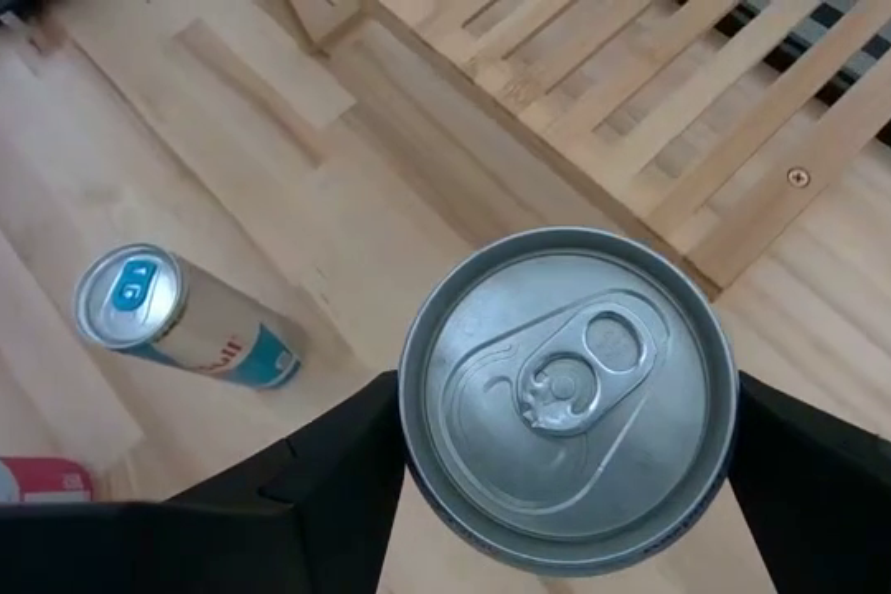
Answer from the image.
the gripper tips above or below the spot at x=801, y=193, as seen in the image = below
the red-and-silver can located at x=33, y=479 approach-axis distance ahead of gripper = 159 mm
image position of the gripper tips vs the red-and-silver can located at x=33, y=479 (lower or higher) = higher
